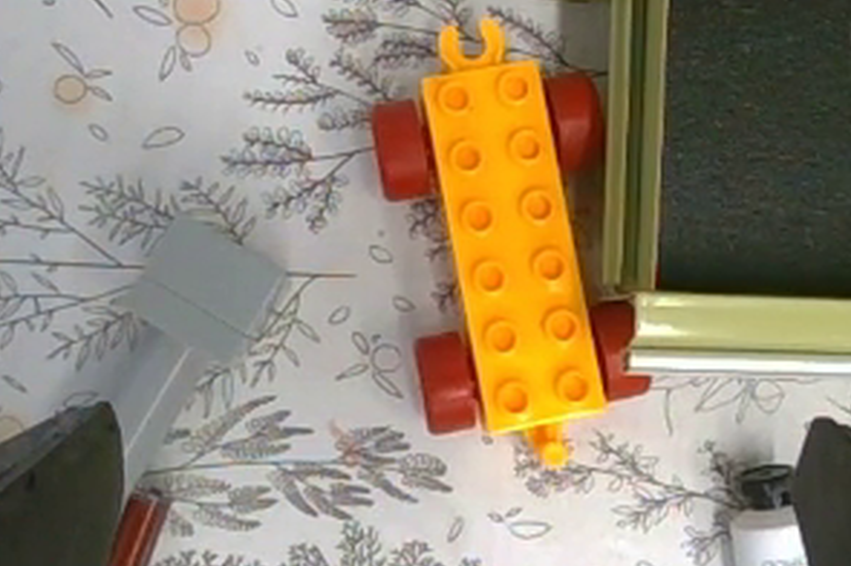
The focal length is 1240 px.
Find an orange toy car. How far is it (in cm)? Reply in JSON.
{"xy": [477, 142], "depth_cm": 32.5}
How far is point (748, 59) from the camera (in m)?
0.343
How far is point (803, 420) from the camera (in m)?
0.358
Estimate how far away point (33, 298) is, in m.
0.343
